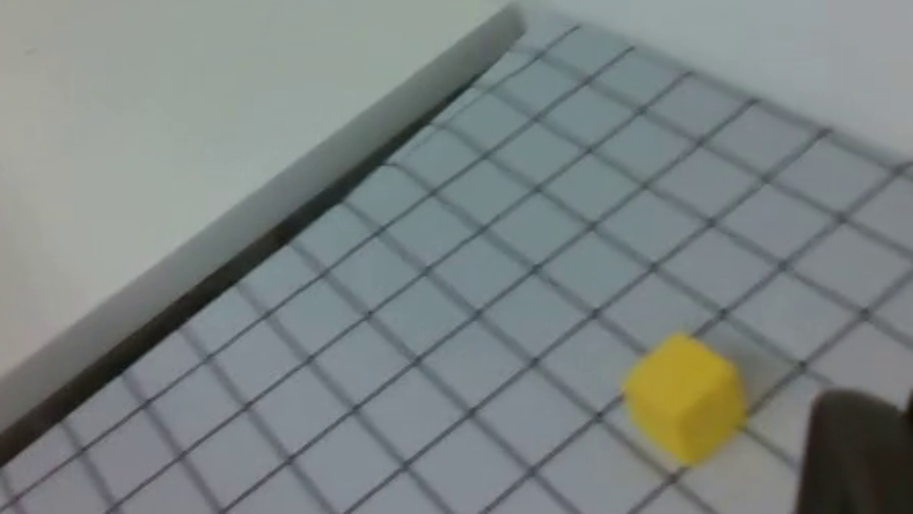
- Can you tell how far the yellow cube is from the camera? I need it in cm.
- 51.5 cm
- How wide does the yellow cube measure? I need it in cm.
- 4.6 cm
